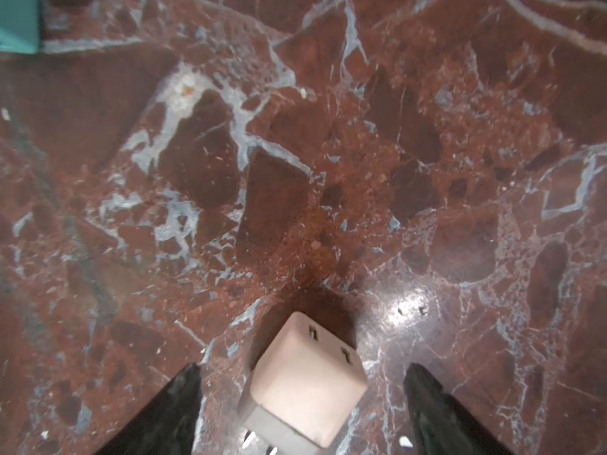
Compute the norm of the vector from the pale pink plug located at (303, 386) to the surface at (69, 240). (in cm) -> 13.2 cm
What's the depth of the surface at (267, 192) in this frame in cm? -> 12.3 cm
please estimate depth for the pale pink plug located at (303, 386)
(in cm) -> 10.8 cm
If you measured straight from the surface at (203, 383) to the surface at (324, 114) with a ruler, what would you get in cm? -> 14.2 cm
